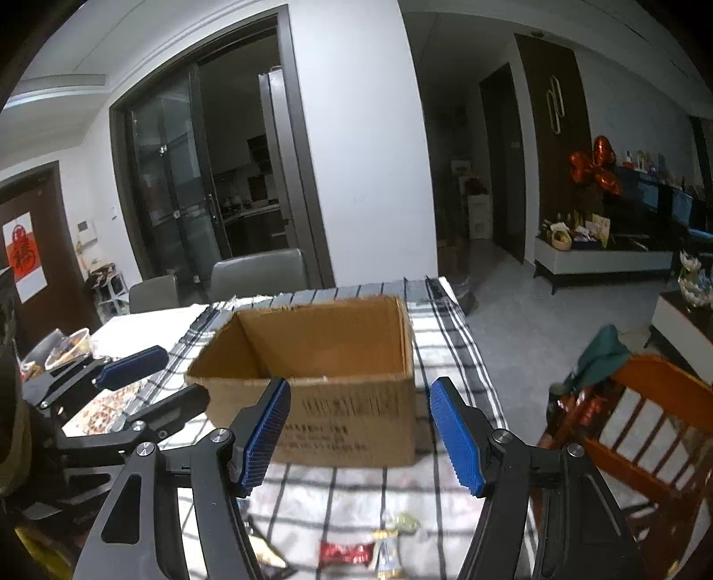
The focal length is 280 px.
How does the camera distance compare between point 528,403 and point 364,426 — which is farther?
point 528,403

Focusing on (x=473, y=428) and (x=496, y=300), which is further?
(x=496, y=300)

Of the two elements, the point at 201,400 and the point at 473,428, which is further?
the point at 201,400

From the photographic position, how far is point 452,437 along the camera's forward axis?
0.088m

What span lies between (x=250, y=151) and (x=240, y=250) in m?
1.370

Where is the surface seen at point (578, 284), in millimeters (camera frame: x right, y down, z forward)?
(1985, -210, 1921)

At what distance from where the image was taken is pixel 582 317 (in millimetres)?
1530

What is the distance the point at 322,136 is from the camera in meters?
1.196

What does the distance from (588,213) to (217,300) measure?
110.61 inches

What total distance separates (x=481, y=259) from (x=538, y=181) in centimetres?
108.0

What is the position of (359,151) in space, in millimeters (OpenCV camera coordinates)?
(-5, -783, 1224)

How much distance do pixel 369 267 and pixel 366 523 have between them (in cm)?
139.0

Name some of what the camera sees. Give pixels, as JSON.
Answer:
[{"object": "red candy", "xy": [346, 553]}]

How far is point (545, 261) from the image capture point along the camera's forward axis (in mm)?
1910

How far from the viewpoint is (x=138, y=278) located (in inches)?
66.18

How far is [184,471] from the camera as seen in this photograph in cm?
6.1

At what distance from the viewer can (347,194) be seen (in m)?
1.343

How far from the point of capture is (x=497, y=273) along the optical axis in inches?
92.94
